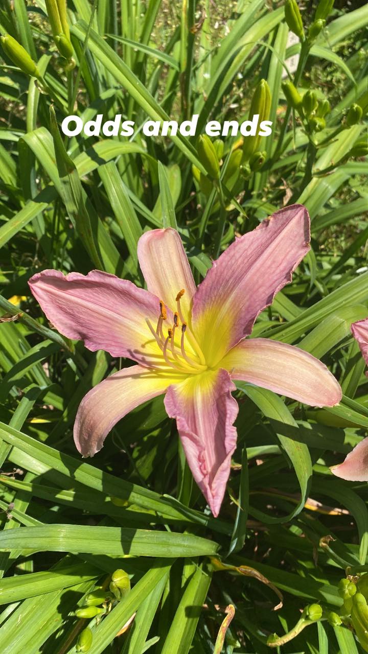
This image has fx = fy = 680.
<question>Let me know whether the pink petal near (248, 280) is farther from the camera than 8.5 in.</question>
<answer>Yes.</answer>
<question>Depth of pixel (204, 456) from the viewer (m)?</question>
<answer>0.246 m.</answer>
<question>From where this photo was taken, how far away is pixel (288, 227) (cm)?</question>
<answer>27.4 cm.</answer>
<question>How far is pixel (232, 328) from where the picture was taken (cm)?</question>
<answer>28.2 cm.</answer>
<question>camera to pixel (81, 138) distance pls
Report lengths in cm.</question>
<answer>40.0 cm.</answer>
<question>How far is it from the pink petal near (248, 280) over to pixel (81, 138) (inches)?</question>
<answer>6.9 in.</answer>
